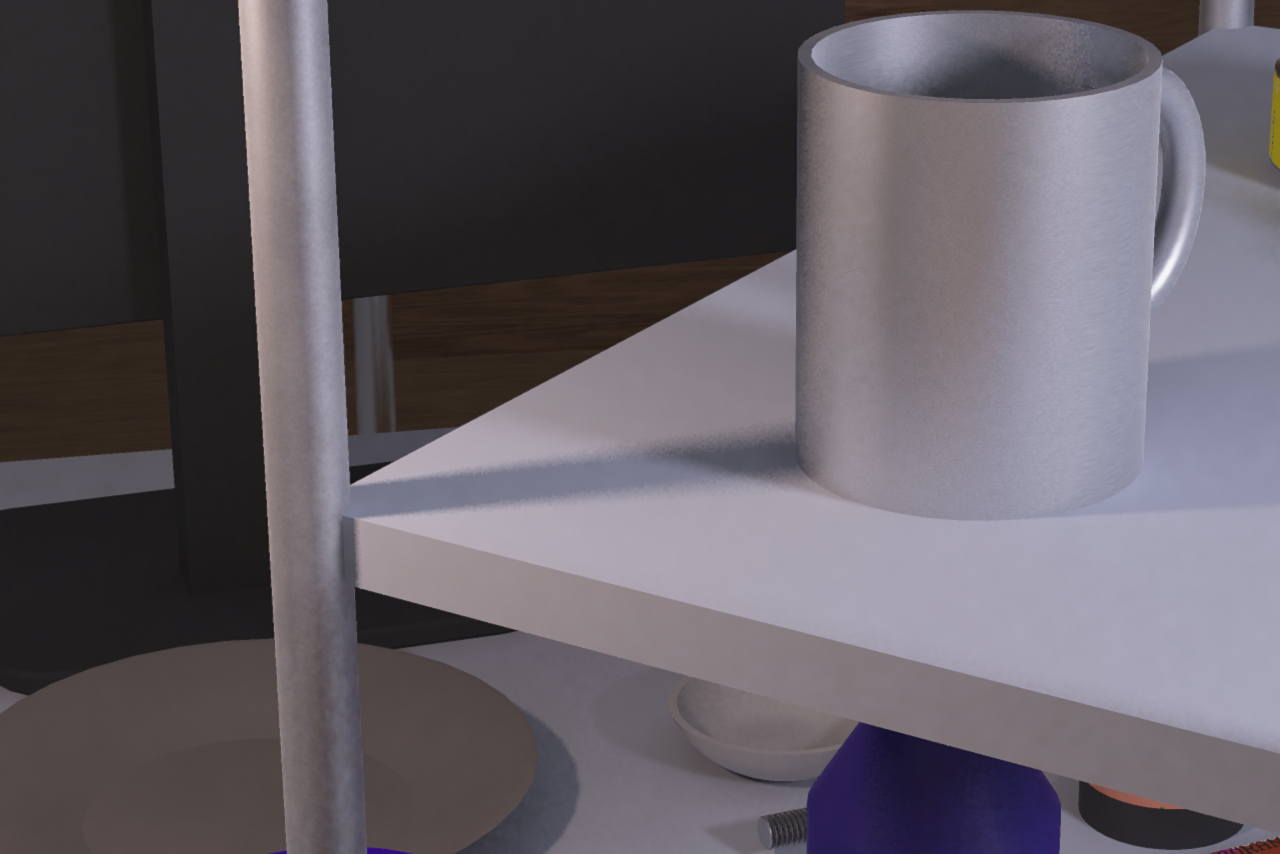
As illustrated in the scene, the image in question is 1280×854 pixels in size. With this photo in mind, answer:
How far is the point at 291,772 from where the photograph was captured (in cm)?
73.2

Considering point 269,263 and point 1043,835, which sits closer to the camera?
point 269,263

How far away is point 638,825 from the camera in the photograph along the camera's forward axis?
111.5cm

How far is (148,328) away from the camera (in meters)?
3.29

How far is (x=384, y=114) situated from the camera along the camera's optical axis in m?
1.26

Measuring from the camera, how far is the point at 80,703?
1166mm

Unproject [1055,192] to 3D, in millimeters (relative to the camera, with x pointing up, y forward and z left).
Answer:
(49, 680, -87)

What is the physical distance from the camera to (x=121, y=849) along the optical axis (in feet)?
3.59

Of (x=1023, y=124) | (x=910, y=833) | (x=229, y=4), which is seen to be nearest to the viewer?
(x=1023, y=124)

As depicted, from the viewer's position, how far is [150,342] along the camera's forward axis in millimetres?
3295

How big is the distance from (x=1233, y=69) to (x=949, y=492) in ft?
1.28

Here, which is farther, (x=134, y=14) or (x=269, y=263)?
(x=134, y=14)

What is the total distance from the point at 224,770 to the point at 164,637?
4.14 inches

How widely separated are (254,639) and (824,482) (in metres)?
0.52

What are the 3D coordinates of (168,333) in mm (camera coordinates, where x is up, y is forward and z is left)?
(36, 1248, 181)

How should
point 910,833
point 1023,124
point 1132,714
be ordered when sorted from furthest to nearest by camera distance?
1. point 910,833
2. point 1023,124
3. point 1132,714

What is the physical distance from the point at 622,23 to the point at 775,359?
1.626 feet

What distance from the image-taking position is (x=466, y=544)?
0.69 metres

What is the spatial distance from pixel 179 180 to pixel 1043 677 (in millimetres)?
650

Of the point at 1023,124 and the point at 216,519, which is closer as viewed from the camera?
the point at 1023,124

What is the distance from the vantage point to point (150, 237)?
1.25 m

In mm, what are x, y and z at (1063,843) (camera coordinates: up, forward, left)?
(-137, 1066, -139)

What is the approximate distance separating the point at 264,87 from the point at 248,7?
1.7cm
